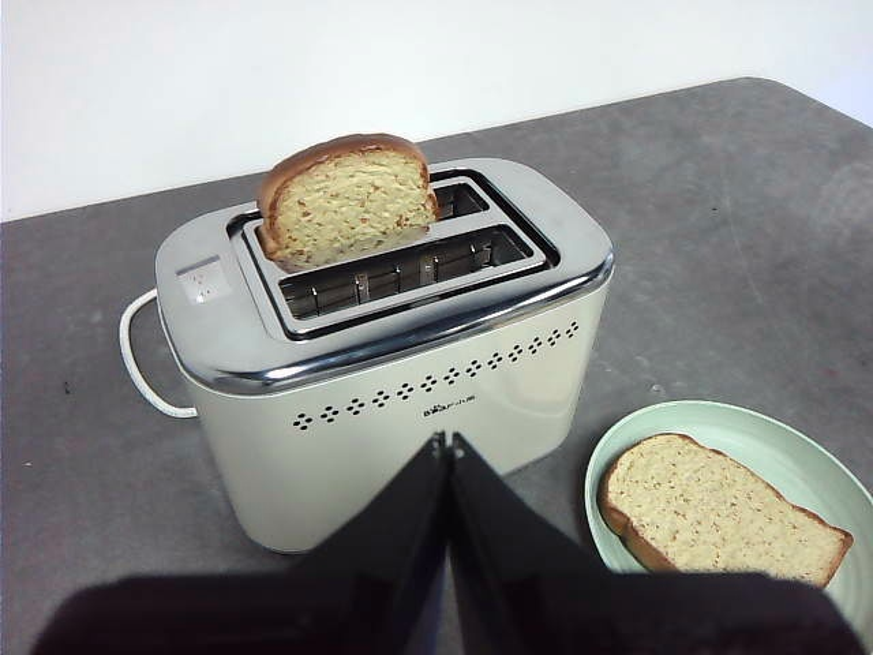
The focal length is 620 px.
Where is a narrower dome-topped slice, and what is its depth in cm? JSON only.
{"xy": [348, 204], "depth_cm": 35.5}
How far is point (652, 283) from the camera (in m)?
0.621
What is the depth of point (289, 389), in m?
0.293
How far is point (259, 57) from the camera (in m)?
0.675
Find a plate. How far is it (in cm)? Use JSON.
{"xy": [771, 430], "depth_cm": 46.3}
